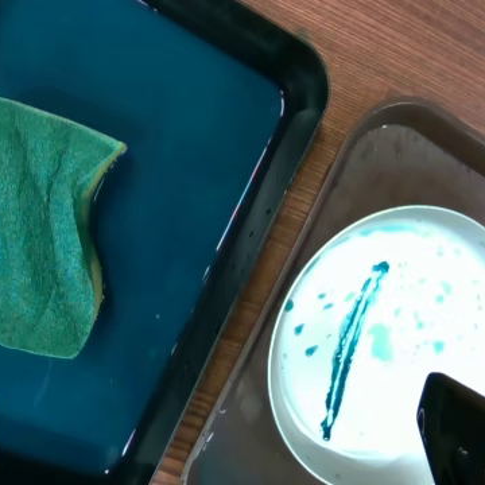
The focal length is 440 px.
[request] After spinning the image half a turn, is the sponge on the left-hand side?
Options: no | yes
[reply] no
[request] Moving the sponge the greatest distance sideways to touch a side border, which border, left or right, would it touch?
Options: right | left
[reply] right
